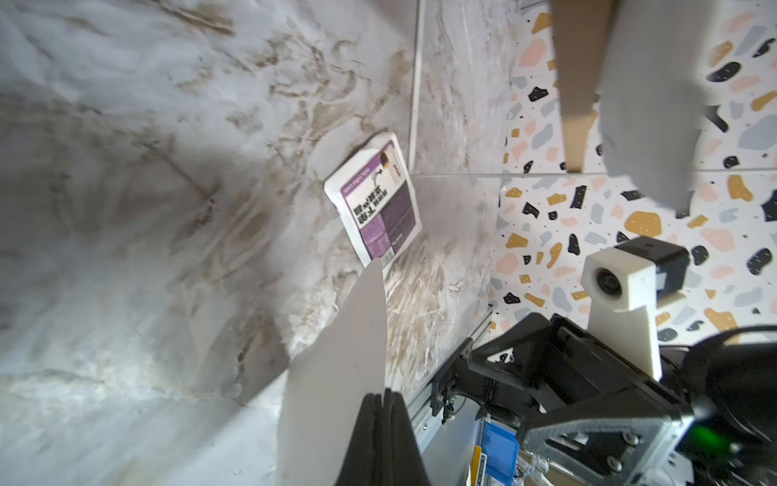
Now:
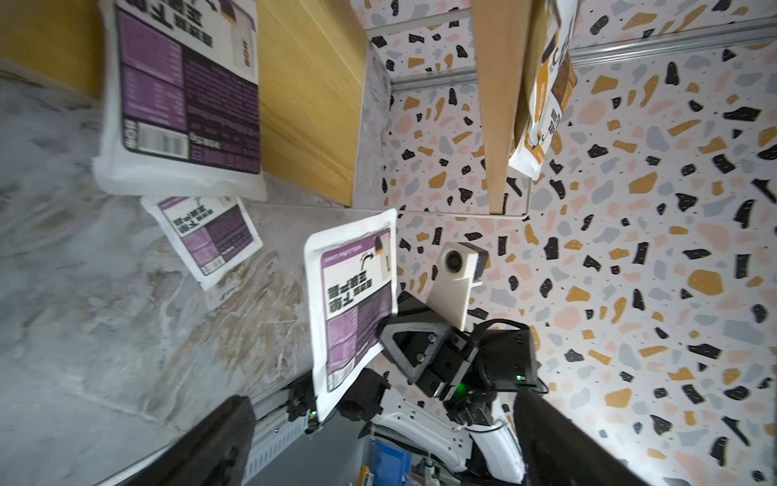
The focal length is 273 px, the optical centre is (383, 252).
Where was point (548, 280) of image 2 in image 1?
[767, 252]
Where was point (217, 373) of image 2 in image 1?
[384, 378]
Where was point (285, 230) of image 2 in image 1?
[433, 204]
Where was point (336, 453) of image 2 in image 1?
[460, 437]
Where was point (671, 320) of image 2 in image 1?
out of view
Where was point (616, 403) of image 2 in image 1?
out of view
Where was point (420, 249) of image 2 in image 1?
[553, 215]
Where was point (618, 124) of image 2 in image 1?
out of view
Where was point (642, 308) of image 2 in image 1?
out of view
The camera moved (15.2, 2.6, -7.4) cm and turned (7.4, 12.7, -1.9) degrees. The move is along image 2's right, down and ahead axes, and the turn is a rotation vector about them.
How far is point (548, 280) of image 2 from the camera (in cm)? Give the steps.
Same point in image 1: (767, 252)
Lens distortion: small
Corrected for the turn = (767, 252) rotated by (-7.4, -12.7, 1.9) degrees = (630, 293)
Shift in x = 630 - 548 = 82 px
Pixels from centre = 630 - 383 = 247 px
Depth = (focal length × move right - pixels from centre × move ahead) / shift = (273 × 15.2 - 247 × (-7.4)) / 82 = (4149.6 - (-1827.8)) / 82 = 5977.4 / 82 = 72.9 cm
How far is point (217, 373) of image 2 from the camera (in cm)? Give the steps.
Same point in image 1: (384, 378)
Lens distortion: small, but non-square pixels can throw off triangulation
Depth by eye ≈ 37.0 cm
